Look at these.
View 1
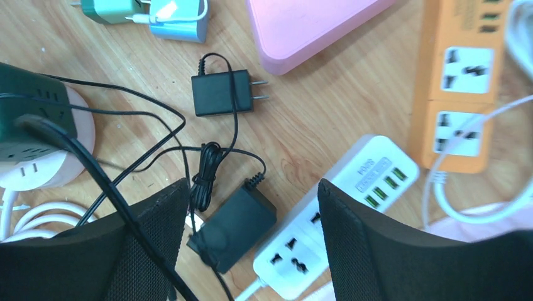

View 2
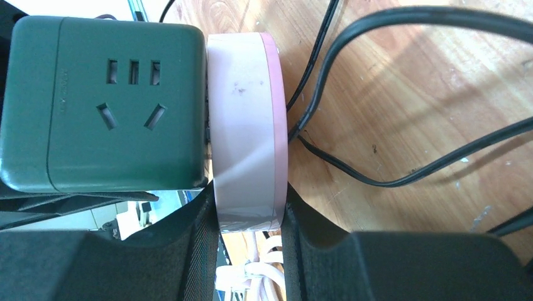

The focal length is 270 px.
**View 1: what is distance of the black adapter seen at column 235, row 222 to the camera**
The depth is 22.7 cm.

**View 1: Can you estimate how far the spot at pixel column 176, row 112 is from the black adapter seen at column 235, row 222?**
Approximately 11.6 cm.

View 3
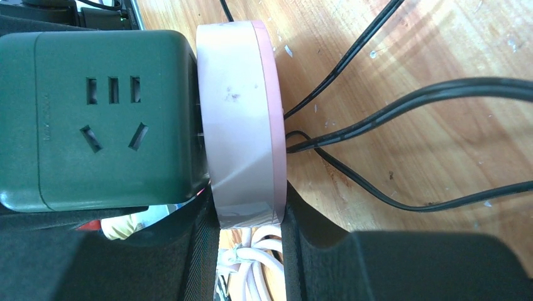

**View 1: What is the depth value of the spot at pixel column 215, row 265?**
Estimated at 23.1 cm.

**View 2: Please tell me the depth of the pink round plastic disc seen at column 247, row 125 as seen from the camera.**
Approximately 9.2 cm.

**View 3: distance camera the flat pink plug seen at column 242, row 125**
That's 9.3 cm.

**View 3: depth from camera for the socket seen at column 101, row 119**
Its depth is about 8.1 cm.

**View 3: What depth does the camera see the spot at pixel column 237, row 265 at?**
Close to 20.8 cm.

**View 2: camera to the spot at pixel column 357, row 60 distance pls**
Estimated at 11.5 cm.

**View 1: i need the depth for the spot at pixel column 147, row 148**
Depth: 26.0 cm.

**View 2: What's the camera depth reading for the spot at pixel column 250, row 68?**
It's 9.7 cm away.

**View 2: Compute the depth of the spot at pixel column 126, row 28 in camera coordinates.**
I'd estimate 8.4 cm.

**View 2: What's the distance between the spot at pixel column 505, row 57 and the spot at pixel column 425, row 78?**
I get 2.2 cm.

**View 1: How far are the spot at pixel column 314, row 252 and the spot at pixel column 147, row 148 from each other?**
It's about 18.1 cm.

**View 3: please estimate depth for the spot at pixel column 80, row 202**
I'd say 8.2 cm.

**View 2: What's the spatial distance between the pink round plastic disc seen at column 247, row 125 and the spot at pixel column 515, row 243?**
8.8 cm or so.

